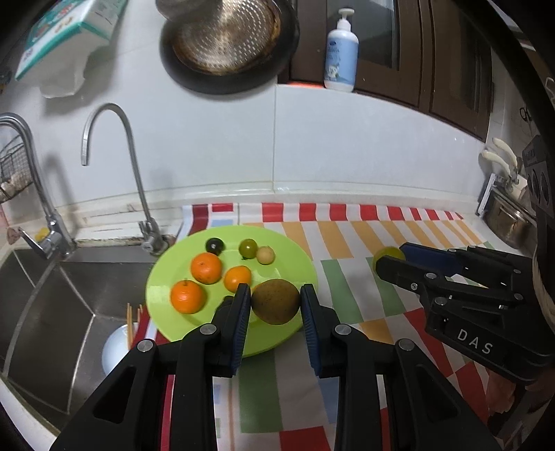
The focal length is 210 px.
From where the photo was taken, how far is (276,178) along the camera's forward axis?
0.399 metres

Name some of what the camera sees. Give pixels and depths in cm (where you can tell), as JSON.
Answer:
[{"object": "brown fruit", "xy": [276, 301], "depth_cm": 11.2}, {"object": "sink", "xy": [52, 295]}, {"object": "small green fruit", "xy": [248, 247], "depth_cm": 29.4}, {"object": "green plate", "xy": [167, 274], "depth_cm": 25.9}]

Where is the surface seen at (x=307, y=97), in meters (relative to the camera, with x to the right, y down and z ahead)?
(0.056, -0.238, 0.310)

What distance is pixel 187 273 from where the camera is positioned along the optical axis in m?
0.272

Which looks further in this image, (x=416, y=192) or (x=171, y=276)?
(x=416, y=192)

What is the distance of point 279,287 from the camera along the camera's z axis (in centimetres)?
11.7

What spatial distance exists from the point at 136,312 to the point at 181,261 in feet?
0.339

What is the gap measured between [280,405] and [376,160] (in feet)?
1.462

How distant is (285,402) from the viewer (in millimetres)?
152

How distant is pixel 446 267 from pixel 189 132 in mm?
402

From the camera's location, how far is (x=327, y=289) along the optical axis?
0.269 m

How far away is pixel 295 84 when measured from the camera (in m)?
0.307

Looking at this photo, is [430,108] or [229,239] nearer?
[229,239]

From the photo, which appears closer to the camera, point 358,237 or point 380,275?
point 380,275

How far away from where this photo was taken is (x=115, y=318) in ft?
0.741

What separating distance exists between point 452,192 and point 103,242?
2.972 feet

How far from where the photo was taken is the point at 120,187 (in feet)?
1.176

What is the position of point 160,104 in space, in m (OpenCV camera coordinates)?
(-0.200, -0.228, 0.281)
